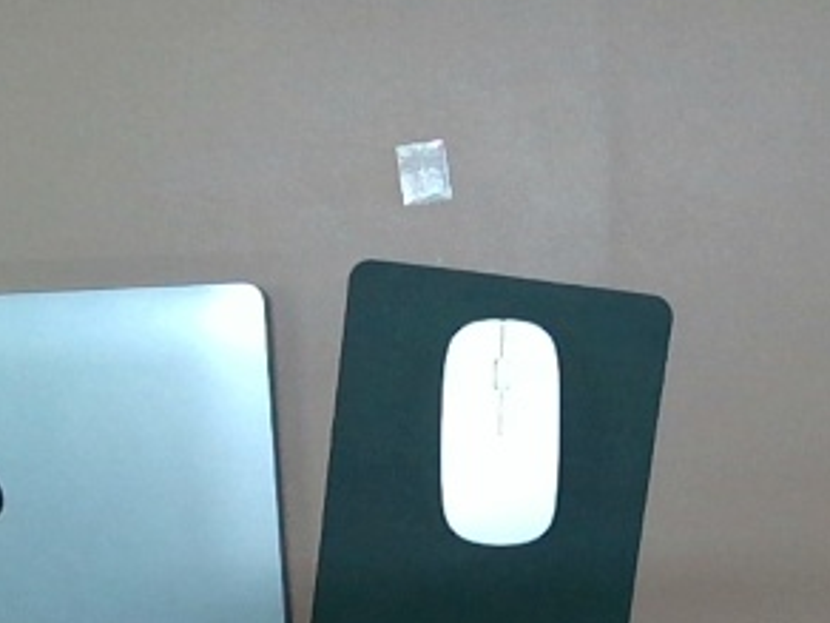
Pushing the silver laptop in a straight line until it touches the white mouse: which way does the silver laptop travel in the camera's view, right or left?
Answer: right
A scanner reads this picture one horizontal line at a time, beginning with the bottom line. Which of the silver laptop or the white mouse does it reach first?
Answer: the silver laptop
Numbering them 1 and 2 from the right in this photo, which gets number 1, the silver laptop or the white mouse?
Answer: the white mouse
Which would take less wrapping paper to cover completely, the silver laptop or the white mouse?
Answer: the white mouse
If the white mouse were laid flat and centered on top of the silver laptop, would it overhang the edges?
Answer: no
